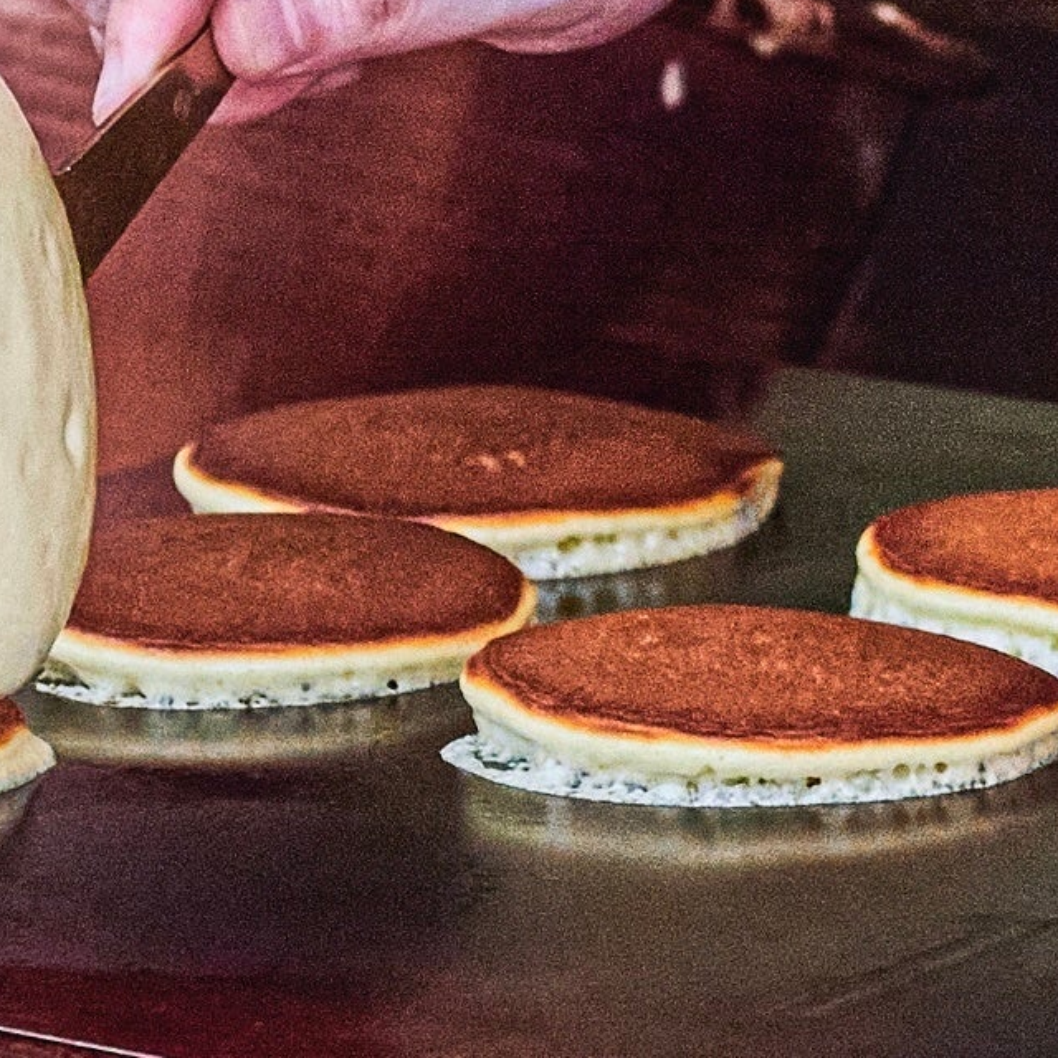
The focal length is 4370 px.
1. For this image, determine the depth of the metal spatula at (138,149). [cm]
70.4
